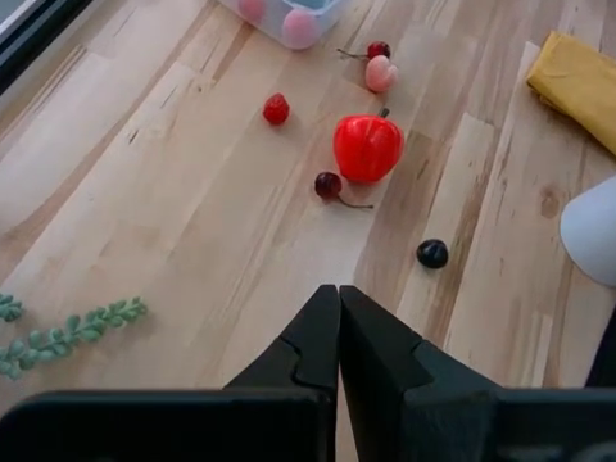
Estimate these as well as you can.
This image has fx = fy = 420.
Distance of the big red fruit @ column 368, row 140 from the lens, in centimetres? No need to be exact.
Close to 33 cm.
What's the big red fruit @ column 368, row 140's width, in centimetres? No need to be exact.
I'd estimate 6 cm.
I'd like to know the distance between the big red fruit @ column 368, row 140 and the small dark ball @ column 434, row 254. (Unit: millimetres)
105 mm
